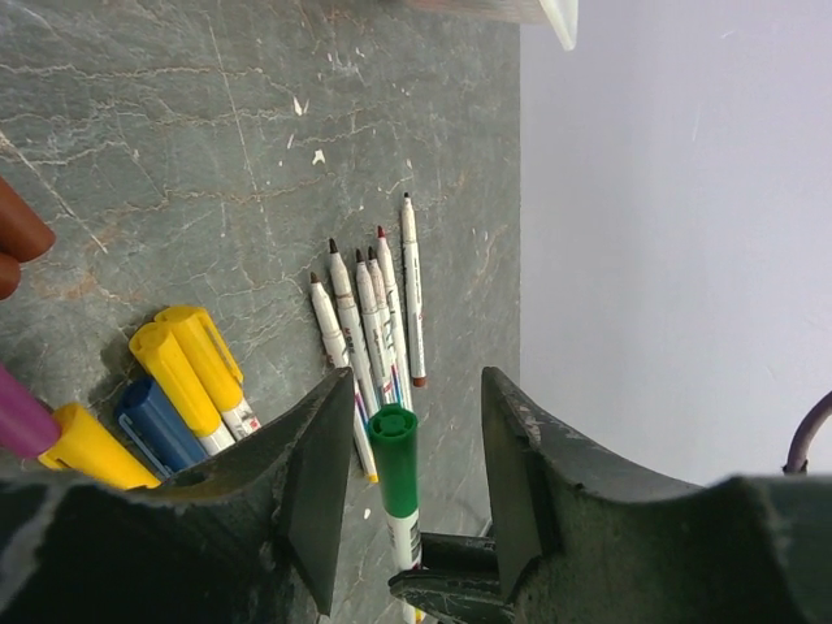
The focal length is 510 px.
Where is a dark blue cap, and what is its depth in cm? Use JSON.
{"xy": [148, 419], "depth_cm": 14.8}
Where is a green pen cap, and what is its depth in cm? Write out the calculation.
Pixel: (391, 429)
Endpoints: (376, 461), (417, 461)
Size in the image = 417 - 376 = 41 px
Physical size ≈ 1.1 cm
Depth = focal length * physical size / size in the image = 510 * 1.1 / 41 = 13.7 cm
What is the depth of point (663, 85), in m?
0.643
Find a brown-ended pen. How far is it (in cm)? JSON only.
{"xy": [27, 237], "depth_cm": 11.6}
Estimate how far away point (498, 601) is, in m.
0.164
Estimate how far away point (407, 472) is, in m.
0.132
